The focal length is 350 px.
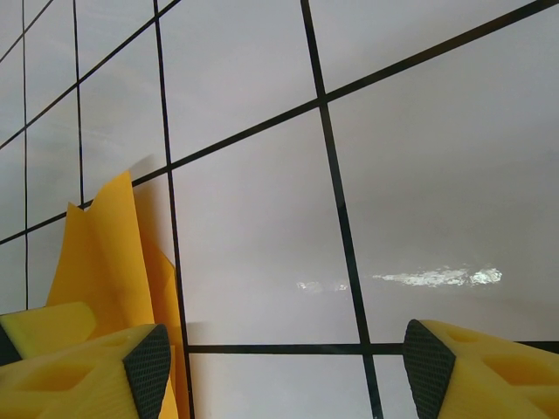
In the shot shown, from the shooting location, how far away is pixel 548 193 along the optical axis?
0.100m

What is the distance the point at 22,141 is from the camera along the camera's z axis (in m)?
0.324

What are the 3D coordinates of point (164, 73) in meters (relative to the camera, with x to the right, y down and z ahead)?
(-0.069, -0.084, 0.207)

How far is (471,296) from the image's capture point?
0.358ft

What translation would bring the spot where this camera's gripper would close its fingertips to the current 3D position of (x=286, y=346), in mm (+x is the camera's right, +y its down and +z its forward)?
(1, 23, 53)

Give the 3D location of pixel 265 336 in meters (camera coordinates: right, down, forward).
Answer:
(-0.006, 0.055, 0.153)

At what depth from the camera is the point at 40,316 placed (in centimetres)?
15.4

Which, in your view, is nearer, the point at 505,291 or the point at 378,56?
the point at 505,291

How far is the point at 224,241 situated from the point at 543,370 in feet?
0.430

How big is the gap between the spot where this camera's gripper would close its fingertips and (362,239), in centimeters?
5.4

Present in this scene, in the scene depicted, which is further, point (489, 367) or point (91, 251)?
point (91, 251)

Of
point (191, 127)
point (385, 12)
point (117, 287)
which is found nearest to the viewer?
point (385, 12)

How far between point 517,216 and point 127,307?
201 mm

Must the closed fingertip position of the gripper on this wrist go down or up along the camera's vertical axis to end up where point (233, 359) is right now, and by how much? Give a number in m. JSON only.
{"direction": "down", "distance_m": 0.034}

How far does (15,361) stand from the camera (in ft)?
0.451

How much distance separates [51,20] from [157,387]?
1.150 feet

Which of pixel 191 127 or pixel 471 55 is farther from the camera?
pixel 191 127

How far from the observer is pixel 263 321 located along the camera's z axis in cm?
15.4

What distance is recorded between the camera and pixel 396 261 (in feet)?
0.403

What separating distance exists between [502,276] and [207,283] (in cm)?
12.7

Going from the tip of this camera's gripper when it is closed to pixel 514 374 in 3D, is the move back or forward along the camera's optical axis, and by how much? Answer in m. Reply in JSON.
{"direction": "back", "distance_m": 0.023}

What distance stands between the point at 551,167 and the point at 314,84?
90 mm

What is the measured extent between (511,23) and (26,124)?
37.9 centimetres

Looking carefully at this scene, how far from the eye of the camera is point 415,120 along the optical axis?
123 mm

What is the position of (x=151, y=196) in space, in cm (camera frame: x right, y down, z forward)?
(-7.6, -1.0, 20.5)

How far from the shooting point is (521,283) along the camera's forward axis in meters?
0.102

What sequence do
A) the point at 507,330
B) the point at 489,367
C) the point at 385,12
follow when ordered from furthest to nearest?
the point at 385,12, the point at 507,330, the point at 489,367
